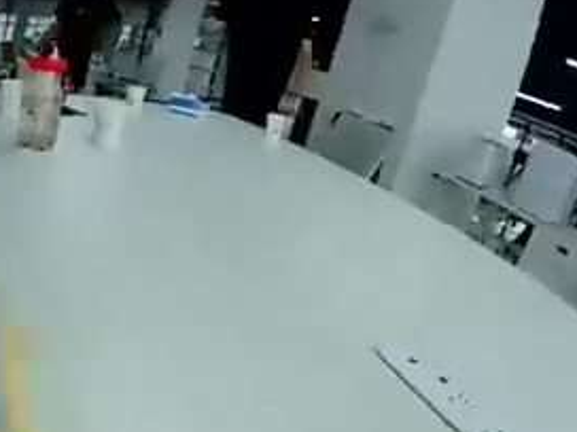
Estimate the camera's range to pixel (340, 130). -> 201.7 cm
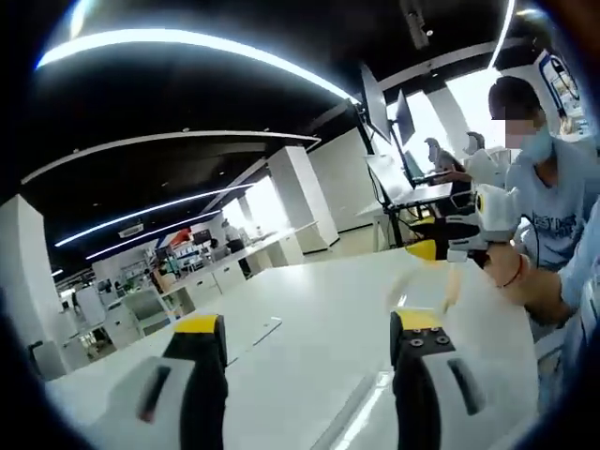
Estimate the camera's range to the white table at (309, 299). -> 59.4 cm
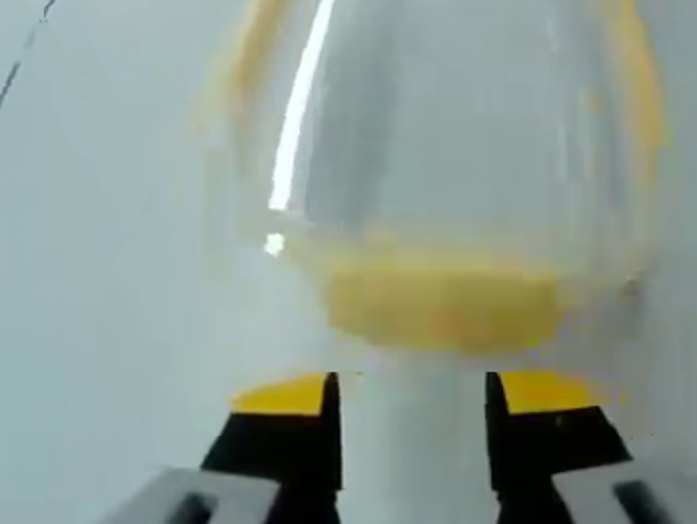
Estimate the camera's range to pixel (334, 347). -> 18.3 cm
